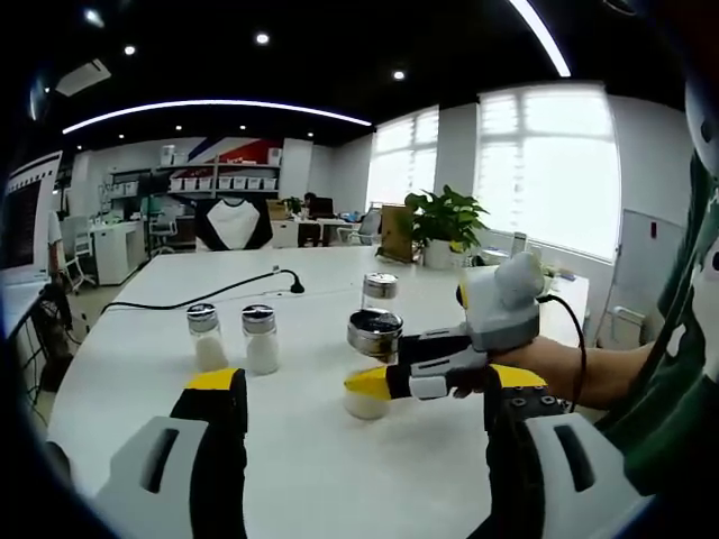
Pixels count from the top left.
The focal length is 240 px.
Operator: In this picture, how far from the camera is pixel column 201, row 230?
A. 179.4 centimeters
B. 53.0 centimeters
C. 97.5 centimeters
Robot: C
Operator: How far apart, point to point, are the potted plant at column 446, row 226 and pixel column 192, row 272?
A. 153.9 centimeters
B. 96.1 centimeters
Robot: B
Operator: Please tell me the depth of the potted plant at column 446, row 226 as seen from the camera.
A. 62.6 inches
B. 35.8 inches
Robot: B
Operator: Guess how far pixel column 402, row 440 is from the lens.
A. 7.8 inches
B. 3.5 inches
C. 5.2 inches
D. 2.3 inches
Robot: A
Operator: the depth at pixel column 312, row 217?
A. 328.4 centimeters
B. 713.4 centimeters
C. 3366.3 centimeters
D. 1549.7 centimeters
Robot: A
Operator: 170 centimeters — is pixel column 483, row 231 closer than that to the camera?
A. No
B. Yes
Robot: A
